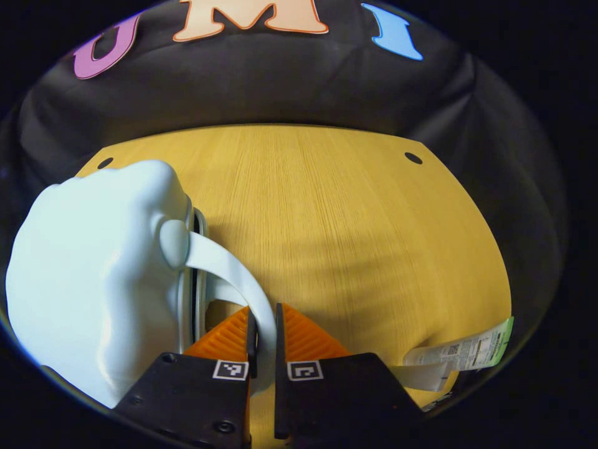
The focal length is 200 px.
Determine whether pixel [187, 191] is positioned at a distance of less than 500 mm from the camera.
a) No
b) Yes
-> b
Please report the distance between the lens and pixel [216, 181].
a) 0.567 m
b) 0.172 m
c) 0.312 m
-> c
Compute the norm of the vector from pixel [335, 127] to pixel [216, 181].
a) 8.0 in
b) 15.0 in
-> b
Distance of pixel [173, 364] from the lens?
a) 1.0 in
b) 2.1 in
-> b
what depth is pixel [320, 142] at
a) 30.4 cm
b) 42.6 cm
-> b
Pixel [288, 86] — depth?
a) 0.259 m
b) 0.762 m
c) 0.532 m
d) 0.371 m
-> d
